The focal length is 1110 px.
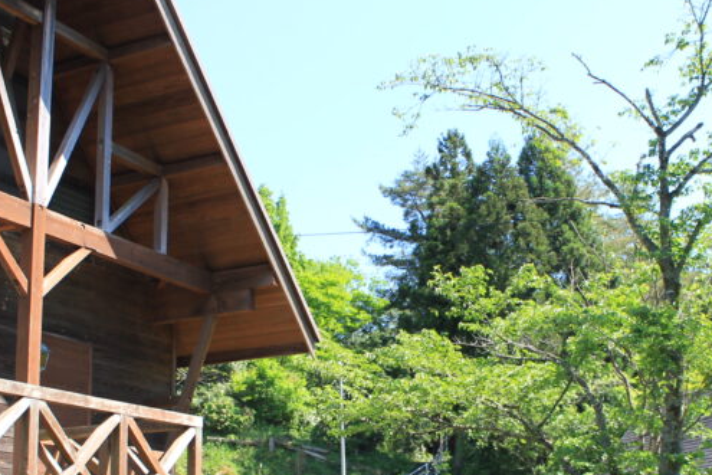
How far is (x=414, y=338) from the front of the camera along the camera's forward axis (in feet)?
70.5

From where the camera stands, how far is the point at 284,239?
1663 inches

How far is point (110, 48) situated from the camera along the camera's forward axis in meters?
13.0

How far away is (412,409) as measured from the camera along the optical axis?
21143 millimetres

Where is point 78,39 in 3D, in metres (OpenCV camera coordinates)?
(-2.99, -2.12, 12.43)

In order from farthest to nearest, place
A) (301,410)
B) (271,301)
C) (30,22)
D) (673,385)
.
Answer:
(301,410) > (673,385) > (271,301) > (30,22)

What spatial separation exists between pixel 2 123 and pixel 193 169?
269 cm

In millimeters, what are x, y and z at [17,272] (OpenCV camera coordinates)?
(-3153, 342, 10587)

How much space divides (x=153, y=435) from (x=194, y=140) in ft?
15.8

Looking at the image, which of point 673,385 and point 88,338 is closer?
point 88,338

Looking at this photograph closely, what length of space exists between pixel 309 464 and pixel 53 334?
24.7 metres

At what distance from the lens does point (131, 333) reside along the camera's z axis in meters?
14.5

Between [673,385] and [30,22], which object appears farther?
[673,385]

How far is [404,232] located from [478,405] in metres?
25.8

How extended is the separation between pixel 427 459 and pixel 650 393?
18.9 meters

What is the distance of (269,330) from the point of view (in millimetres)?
14857

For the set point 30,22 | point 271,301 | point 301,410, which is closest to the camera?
point 30,22

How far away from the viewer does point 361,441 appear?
40901 millimetres

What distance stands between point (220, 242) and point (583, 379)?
25.1 feet

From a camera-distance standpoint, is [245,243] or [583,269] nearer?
[245,243]

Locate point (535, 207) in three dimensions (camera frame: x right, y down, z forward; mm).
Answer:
(6191, -1003, 38091)

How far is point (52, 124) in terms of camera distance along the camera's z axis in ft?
48.7

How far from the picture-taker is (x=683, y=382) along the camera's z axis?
17334mm
